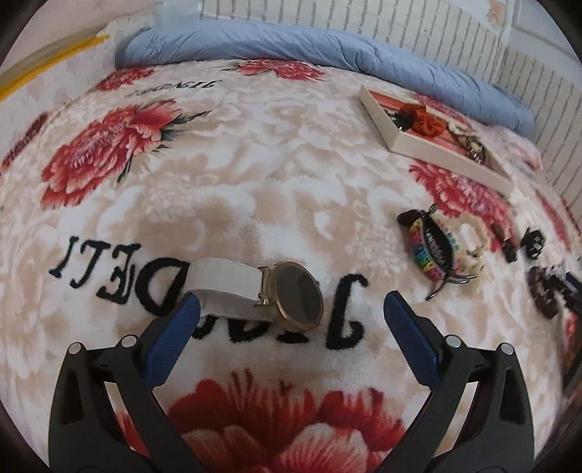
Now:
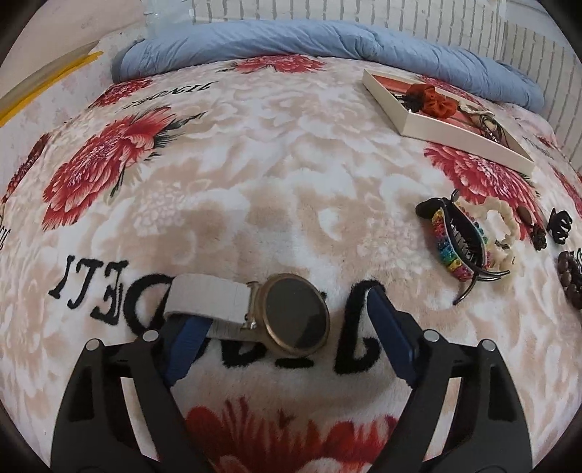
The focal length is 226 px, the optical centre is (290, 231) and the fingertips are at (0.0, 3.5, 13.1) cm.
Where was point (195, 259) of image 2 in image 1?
[204, 247]
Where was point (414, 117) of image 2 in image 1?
[403, 136]
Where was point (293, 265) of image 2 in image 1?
[292, 257]
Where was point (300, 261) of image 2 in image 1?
[298, 254]
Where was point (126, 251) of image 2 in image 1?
[138, 235]
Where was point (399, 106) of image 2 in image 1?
[391, 124]
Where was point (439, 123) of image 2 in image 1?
[426, 143]
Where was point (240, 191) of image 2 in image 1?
[246, 189]
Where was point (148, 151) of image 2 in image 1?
[156, 143]
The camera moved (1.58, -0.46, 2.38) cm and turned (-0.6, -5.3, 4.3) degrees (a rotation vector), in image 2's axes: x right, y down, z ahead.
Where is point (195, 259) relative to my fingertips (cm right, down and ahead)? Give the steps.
Match in image 1: (204, 247)
Lens distortion: small
With the camera's turn undone = (204, 247) rotated by (0.6, 5.3, -4.3) degrees = (229, 250)
Shift in x = 229 - 195 = 34 px
Pixels from centre = 229 - 290 = -61 px
Depth = (focal length × move right - pixels from centre × move ahead) / shift = (226 × 1.58 - (-61) × 2.38) / 34 = (357.08 - (-145.18)) / 34 = 502.26 / 34 = 14.8 cm
Right of the camera ≈ -6.8 cm
Down from the camera ≈ 2.0 cm
Offset = (right, down, depth) - fingertips = (-6.8, 2.0, 14.8) - (0.0, 3.5, 13.1) = (-6.8, -1.5, 1.7) cm
Between the fingers? no
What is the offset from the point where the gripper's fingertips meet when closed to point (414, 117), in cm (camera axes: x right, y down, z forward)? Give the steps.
Match in image 1: (403, 136)
Lens distortion: too large to triangulate
Depth by eye ≈ 21.7 cm
Right of the camera ≈ 15.0 cm
Down from the camera ≈ -13.8 cm
Offset = (right, down, depth) - fingertips = (15.0, -13.8, 21.7) - (0.0, 3.5, 13.1) = (15.0, -17.3, 8.6) cm
Between the fingers? no
